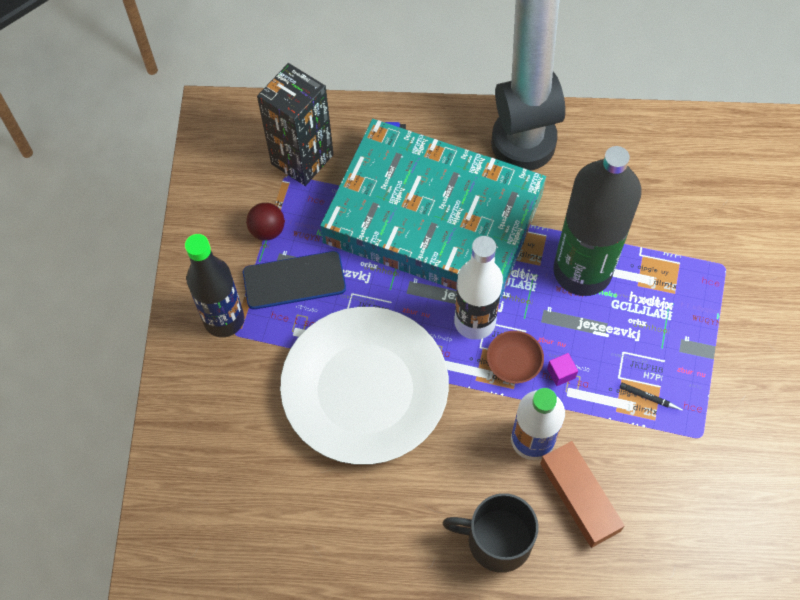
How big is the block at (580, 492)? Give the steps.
Real size: about 13.4 cm
Edge pixels: (555, 450), (608, 538)
Size in the image = sqrt((608 - 555)^2 + (538 - 450)^2) = 103 px
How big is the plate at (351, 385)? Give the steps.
Real size: about 23.2 cm
Edge pixels: (281, 385), (448, 385)
Size in the image = 448 - 281 = 167 px
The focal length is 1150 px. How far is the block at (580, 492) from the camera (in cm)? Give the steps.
Depth = focal length * real size / size in the image = 1150 * 13.4 / 103 = 149.6 cm
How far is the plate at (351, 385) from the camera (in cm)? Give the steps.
Depth = focal length * real size / size in the image = 1150 * 23.2 / 167 = 159.8 cm
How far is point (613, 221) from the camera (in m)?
1.475
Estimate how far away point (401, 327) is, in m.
1.640
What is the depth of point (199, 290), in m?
1.524
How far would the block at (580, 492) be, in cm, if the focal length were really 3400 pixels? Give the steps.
Depth = focal length * real size / size in the image = 3400 * 13.4 / 103 = 442.3 cm
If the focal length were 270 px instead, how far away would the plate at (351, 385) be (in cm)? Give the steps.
Depth = focal length * real size / size in the image = 270 * 23.2 / 167 = 37.5 cm
